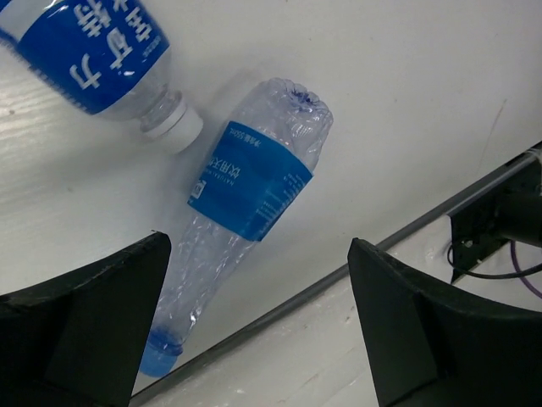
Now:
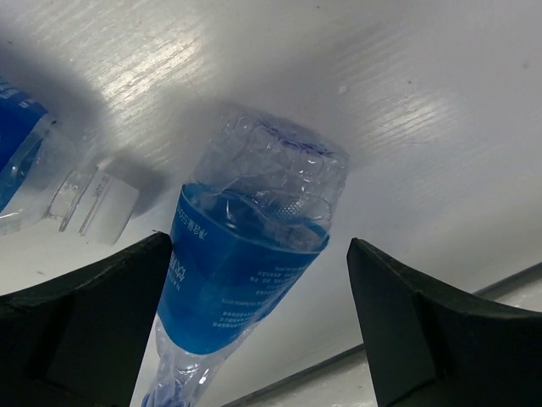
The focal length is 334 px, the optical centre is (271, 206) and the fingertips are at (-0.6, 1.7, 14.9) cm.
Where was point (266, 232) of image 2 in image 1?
[294, 150]
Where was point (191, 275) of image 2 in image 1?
[246, 174]
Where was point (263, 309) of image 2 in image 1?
[280, 211]
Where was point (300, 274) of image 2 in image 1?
[301, 188]
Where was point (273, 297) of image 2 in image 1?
[287, 202]
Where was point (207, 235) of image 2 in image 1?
[262, 144]
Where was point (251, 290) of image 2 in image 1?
[281, 188]
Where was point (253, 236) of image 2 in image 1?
[292, 151]
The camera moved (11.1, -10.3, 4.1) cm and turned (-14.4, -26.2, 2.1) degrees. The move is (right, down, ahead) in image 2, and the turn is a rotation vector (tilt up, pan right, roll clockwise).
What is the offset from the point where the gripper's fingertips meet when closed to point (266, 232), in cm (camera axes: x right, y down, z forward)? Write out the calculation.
Same point in image 1: (294, 150)
Lens distortion: small
Without the rotation = (294, 150) rotated by (14.4, 26.2, -2.1) degrees = (471, 35)
Parallax in x = 471 - 266 = 205 px
Pixels from centre = 471 - 271 = 200 px
Depth = (focal length * move right - pixels from centre * move ahead) / parallax = (334 * 11.1 - 200 * 4.1) / 205 = (3707.4 - 820) / 205 = 2887.4 / 205 = 14.1 cm
Right of the camera = (x - centre x) * depth / focal length = (266 - 271) * 14.1 / 334 = -0.2 cm
Down from the camera = (y - centre y) * depth / focal length = (232 - 206) * 14.1 / 334 = 1.1 cm
Offset = (right, down, depth) - fingertips = (-0.2, 1.1, 14.1) - (-0.6, 1.7, 14.9) = (0.4, -0.6, -0.8) cm
Is that point where the fingertips would close? maybe
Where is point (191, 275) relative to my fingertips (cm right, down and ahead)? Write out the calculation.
Same point in image 1: (246, 174)
Lens distortion: small
Without the rotation = (246, 174) rotated by (14.4, 26.2, -2.1) degrees = (407, 76)
Parallax in x = 407 - 191 = 216 px
Pixels from centre = 407 - 271 = 136 px
Depth = (focal length * move right - pixels from centre * move ahead) / parallax = (334 * 11.1 - 136 * 4.1) / 216 = (3707.4 - 557.6) / 216 = 3149.8 / 216 = 14.6 cm
Right of the camera = (x - centre x) * depth / focal length = (191 - 271) * 14.6 / 334 = -3.5 cm
Down from the camera = (y - centre y) * depth / focal length = (275 - 206) * 14.6 / 334 = 3.0 cm
Offset = (right, down, depth) - fingertips = (-3.5, 3.0, 14.6) - (-0.6, 1.7, 14.9) = (-2.9, 1.3, -0.3) cm
Is that point where the fingertips would close? maybe
